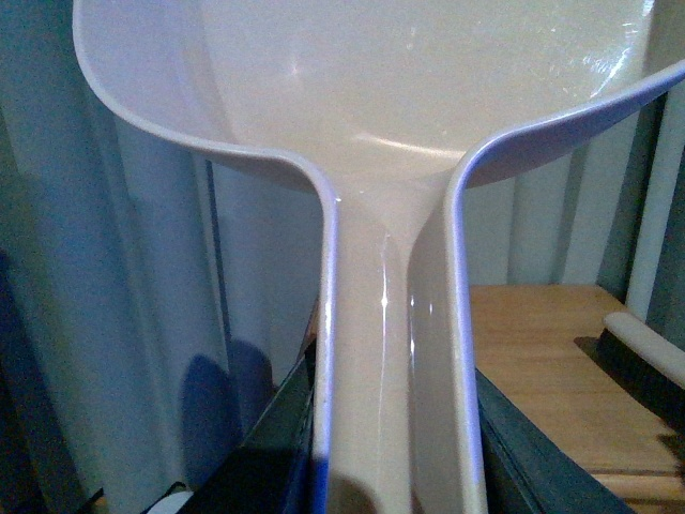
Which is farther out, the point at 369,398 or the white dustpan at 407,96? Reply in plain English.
The farther one is the white dustpan at 407,96.

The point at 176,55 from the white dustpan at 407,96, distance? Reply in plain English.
Close to 0.103 m.

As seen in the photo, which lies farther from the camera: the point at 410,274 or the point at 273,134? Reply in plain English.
The farther one is the point at 273,134.

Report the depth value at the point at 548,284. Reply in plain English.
Roughly 0.763 m.

